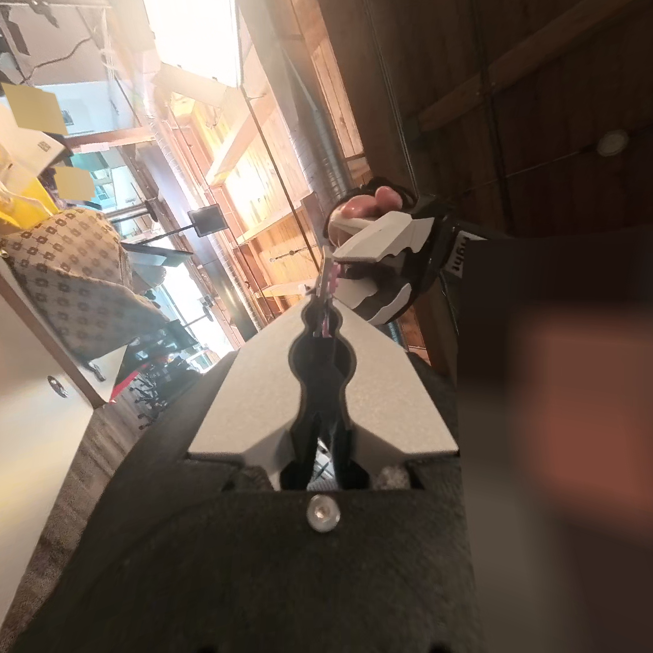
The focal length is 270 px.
Question: Could you estimate how far the spot at 82,77 is from the camera? Measure in metres.
Answer: 4.93 meters.

Question: Could you estimate how far the spot at 209,481 is from the camera? Measure in metres.
Answer: 0.06 meters.

Question: Could you estimate how far the spot at 275,153 is from the camera? Measure in metres.
Answer: 4.03 meters.

Question: Could you estimate how far the spot at 439,163 is from the camera? Measure in metres.
Answer: 2.48 meters.

Question: Could you estimate how far the spot at 521,226 is from the camera? Measure in metres.
Answer: 2.25 meters.

